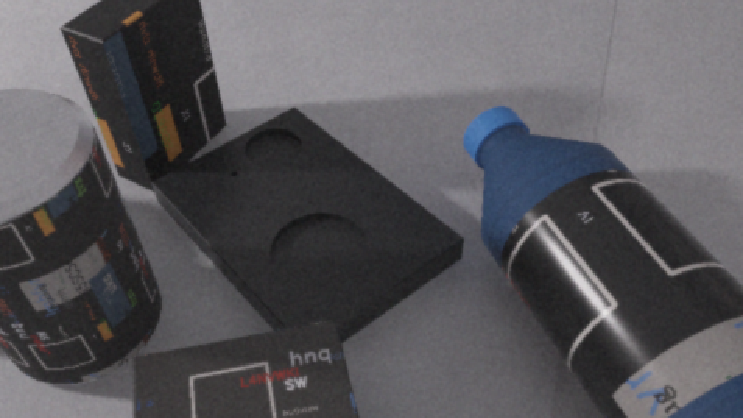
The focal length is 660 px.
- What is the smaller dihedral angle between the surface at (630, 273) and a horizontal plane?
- Roughly 24°
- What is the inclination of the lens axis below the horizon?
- Roughly 46°
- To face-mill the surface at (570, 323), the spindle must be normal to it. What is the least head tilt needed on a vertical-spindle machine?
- Roughly 74°
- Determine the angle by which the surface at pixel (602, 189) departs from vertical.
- Roughly 88°
